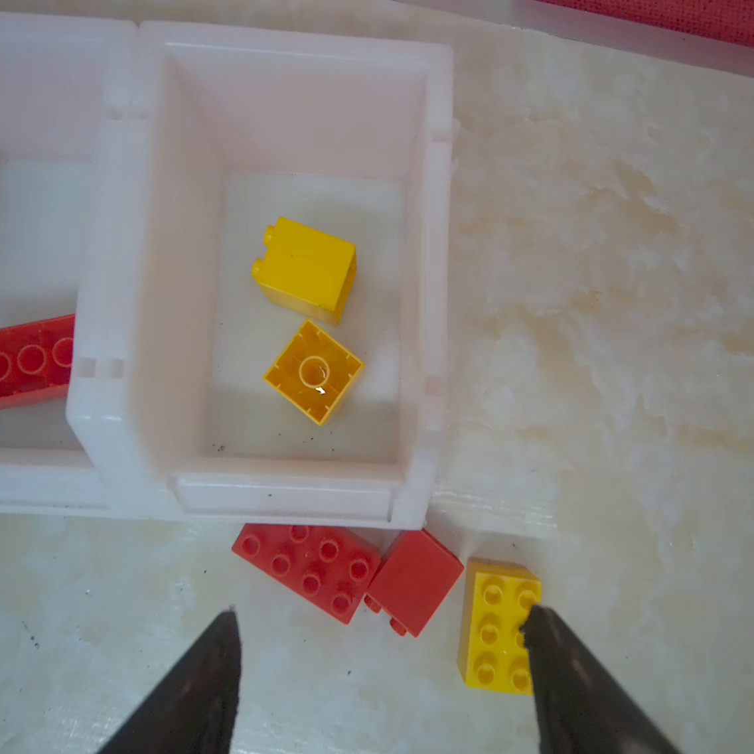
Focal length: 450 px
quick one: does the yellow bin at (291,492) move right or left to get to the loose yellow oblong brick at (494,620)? Right
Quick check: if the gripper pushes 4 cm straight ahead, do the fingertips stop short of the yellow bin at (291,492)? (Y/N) Y
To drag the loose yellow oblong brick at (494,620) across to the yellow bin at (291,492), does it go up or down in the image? Up
